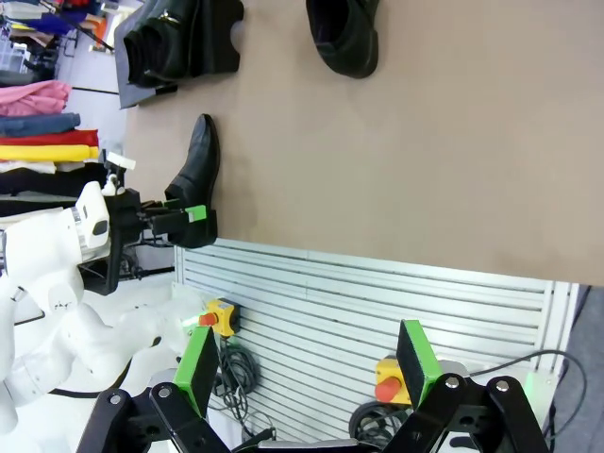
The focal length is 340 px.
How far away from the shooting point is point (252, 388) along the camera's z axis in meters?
0.85

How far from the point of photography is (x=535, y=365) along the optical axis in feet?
1.49

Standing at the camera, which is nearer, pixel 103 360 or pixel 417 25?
pixel 417 25

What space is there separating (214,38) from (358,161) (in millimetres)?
367

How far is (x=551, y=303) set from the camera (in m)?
0.44

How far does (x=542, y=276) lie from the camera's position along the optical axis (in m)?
0.35

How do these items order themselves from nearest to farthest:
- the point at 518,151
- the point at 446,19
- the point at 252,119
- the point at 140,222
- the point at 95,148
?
the point at 518,151, the point at 446,19, the point at 140,222, the point at 252,119, the point at 95,148

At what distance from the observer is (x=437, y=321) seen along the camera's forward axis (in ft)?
1.87

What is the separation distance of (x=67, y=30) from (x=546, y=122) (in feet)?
21.44

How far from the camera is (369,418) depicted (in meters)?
0.64

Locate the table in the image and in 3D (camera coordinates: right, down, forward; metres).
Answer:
(425, 142), at (0.164, -0.121, 0.426)

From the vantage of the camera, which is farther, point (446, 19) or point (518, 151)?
point (446, 19)

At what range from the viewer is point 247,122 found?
0.62 m

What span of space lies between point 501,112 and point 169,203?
557 millimetres

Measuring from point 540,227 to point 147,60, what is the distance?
0.71 metres

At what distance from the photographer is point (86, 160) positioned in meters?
1.64

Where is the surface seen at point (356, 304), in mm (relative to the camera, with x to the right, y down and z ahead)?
(109, 141, 672)

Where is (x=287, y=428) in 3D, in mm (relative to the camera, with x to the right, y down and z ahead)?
(-39, 525, 821)
